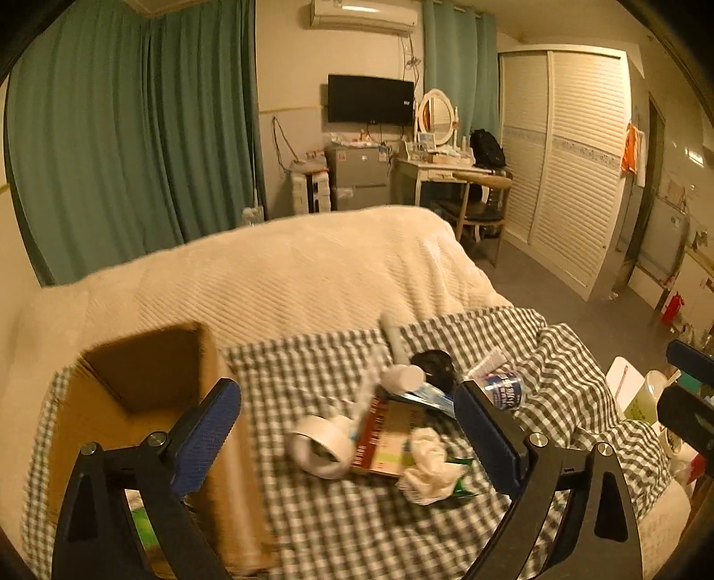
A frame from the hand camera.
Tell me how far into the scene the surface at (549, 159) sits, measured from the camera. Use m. 1.567 m
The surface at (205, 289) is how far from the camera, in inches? 19.2 in
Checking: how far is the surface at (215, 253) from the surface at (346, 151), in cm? 150.5 cm
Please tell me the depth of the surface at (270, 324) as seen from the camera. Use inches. 18.0 in
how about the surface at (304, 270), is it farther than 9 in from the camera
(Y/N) Y
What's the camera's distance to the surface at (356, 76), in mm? 1584 mm
